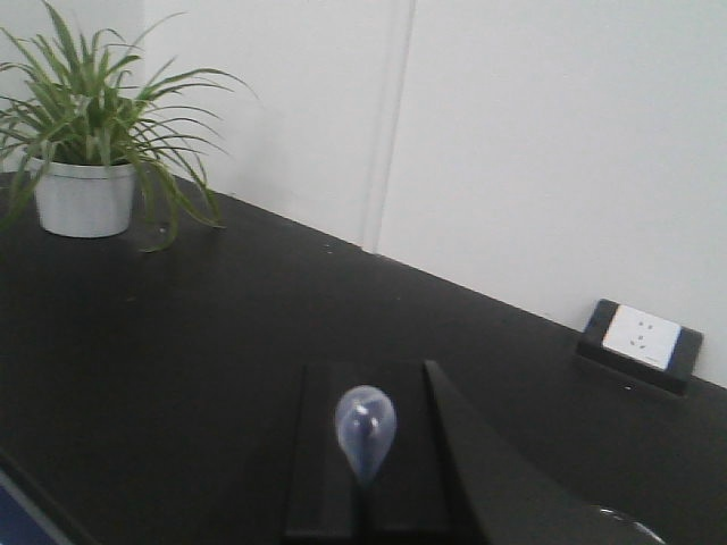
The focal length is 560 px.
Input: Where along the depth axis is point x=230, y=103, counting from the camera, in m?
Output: 1.264 m
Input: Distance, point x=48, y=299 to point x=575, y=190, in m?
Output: 0.776 m
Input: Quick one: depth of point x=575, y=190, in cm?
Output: 88.3 cm
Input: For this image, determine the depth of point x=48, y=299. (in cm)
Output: 74.1 cm
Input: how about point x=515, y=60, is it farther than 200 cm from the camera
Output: No
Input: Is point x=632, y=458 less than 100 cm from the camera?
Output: Yes
